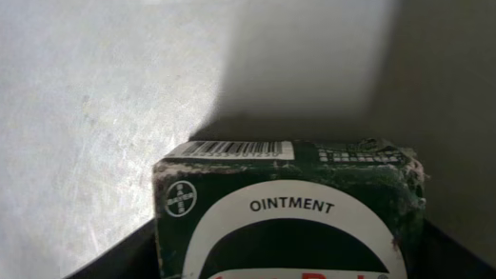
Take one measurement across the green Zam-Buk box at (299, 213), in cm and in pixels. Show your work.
True size ≈ 5.8 cm
Opposite edges: (155, 213), (423, 213)
Size in the image = 423 − 155 = 268 px
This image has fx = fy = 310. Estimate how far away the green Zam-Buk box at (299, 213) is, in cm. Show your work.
Depth = focal length × true size ÷ size in the image = 310 × 5.8 ÷ 268 = 6.7 cm
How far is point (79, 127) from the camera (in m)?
0.091
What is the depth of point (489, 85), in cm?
8.7
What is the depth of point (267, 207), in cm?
6.5
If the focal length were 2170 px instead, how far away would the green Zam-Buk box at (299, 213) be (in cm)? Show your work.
Depth = focal length × true size ÷ size in the image = 2170 × 5.8 ÷ 268 = 47.0 cm
